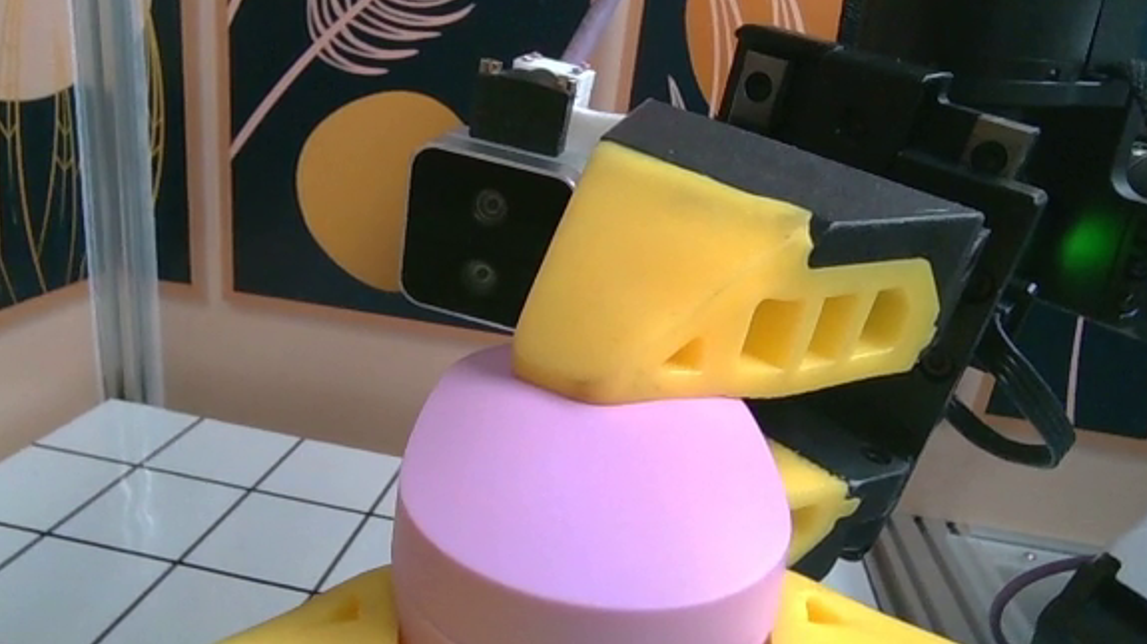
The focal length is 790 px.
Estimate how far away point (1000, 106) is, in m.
0.19
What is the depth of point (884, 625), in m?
0.07
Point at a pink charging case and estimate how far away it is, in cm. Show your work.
Pixel: (591, 549)
Endpoints: (395, 534), (772, 620)
Apparent size = √((772 − 395)² + (620 − 534)²) = 387 px
Actual size ≈ 3.5 cm
Depth = focal length × actual size ÷ apparent size = 790 × 3.5 ÷ 387 = 7.1 cm
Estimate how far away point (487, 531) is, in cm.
6.8
